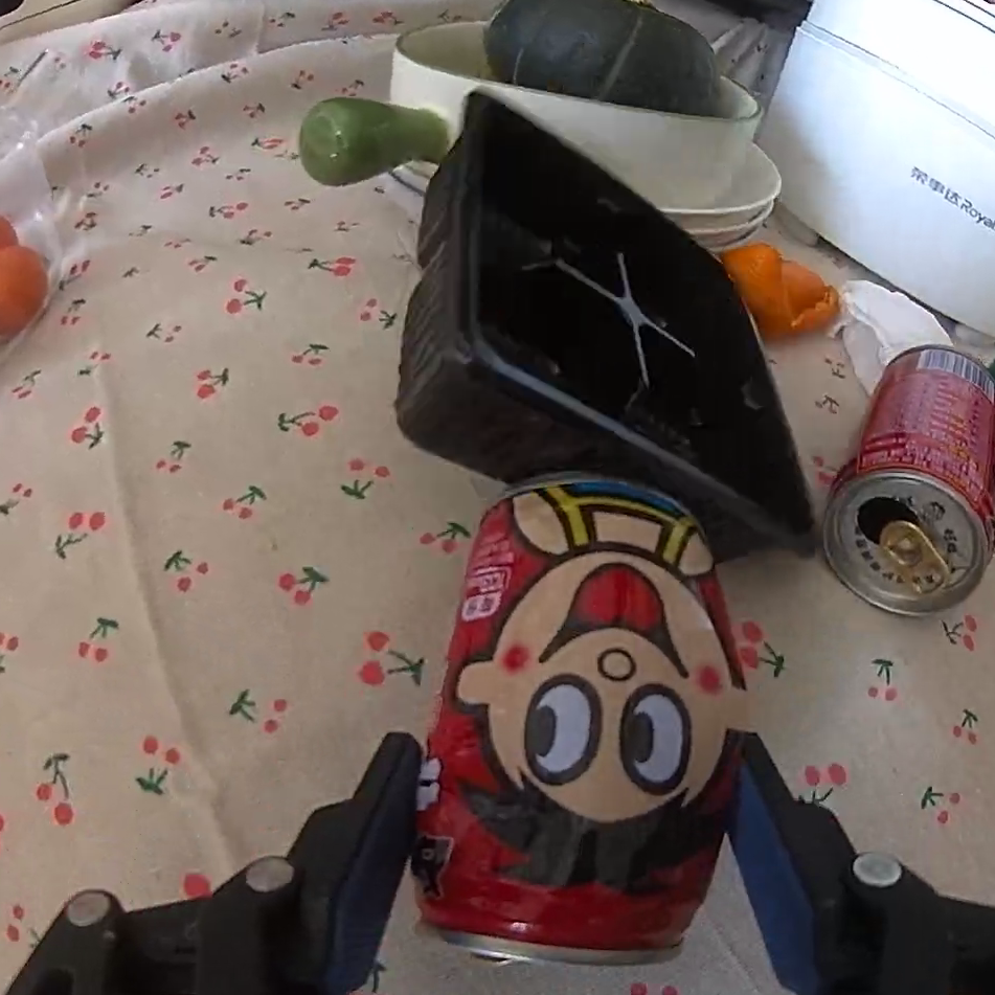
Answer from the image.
[request] Tell me the distance from the camera to the red aluminium drink can at <577, 786>. In inches, please. Roughly is fine. Reply in plain English.
[reply] The estimated depth of the red aluminium drink can at <577, 786> from the camera is 4 inches.
[request] Edge to edge, how wide is the red aluminium drink can at <577, 786>, in inches? Roughly is fine. Reply in plain English.
[reply] Edge to edge, the red aluminium drink can at <577, 786> spans 2 inches.
